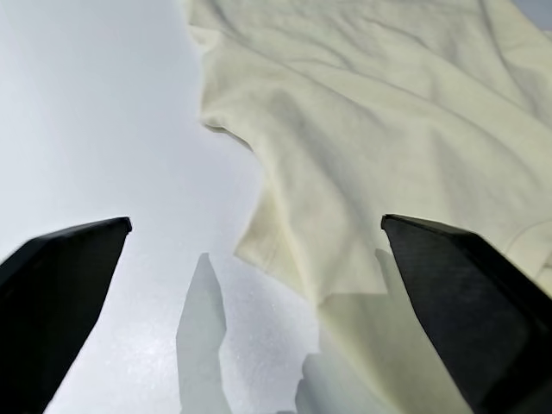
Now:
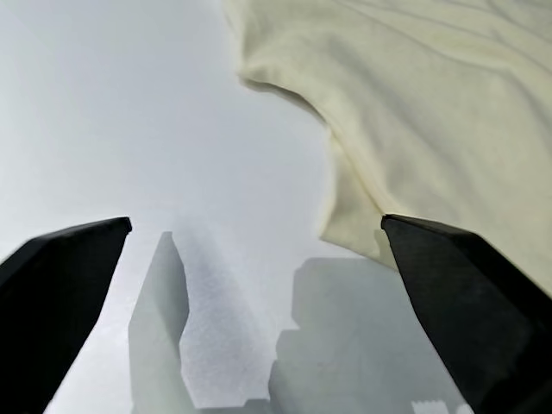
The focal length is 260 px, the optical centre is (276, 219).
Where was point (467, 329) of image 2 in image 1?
on the gripper
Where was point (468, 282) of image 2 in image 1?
on the gripper
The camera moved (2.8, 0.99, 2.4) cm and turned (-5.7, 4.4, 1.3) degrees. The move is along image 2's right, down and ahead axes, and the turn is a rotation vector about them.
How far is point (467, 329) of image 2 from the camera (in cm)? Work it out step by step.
Match in image 1: it moves with the camera, so can't triangulate
Estimated depth: about 6.0 cm
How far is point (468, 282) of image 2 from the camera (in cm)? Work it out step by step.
Match in image 1: it moves with the camera, so can't triangulate
Estimated depth: about 6.0 cm
